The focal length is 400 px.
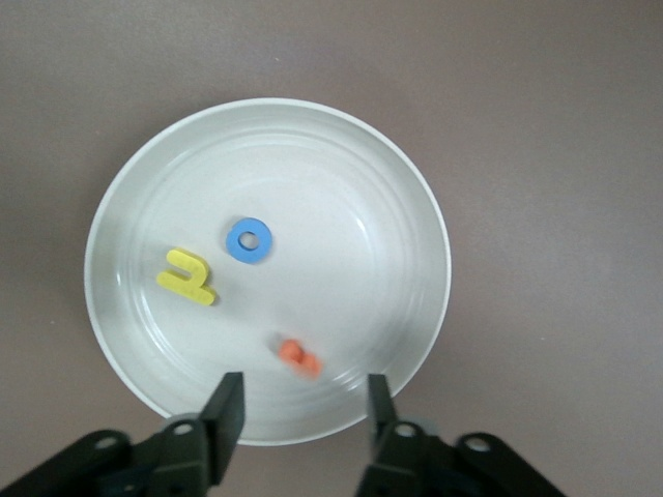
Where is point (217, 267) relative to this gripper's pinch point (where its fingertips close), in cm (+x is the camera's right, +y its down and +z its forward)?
(-5.7, -5.0, 7.0)

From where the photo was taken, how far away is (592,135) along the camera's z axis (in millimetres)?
257

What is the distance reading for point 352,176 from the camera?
231mm

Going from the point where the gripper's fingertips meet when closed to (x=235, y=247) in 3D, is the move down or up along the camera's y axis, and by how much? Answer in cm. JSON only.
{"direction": "up", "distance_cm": 6.1}

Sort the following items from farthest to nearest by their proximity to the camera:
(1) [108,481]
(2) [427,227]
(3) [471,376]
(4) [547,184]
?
1. (3) [471,376]
2. (4) [547,184]
3. (2) [427,227]
4. (1) [108,481]

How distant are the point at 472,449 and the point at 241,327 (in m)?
0.17

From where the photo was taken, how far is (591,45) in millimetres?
245

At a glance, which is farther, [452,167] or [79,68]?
[452,167]

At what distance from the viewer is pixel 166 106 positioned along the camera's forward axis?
0.22 meters

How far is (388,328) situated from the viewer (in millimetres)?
252

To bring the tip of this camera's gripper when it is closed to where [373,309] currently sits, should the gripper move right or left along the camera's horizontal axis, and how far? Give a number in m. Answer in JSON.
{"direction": "right", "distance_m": 0.035}

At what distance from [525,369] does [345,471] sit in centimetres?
14.8

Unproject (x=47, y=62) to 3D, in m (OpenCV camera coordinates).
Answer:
(-0.147, -0.096, 0.204)

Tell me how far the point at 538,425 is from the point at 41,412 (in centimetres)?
33.6

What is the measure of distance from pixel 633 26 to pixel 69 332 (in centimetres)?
38.9

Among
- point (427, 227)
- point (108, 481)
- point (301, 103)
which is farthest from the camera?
point (427, 227)

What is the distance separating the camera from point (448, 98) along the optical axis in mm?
239

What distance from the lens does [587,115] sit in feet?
0.83

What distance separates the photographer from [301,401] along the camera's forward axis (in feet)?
0.83

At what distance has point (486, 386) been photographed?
0.932 feet

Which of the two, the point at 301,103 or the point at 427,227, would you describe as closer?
the point at 301,103

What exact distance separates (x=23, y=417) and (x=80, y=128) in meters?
0.17

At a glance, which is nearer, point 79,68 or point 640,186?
point 79,68

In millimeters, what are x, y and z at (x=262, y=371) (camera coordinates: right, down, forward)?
(-45, 76, 250)

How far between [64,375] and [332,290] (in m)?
0.17

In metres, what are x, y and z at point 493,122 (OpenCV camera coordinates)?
(0.098, -0.079, 0.246)

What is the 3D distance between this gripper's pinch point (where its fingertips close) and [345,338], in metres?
0.09
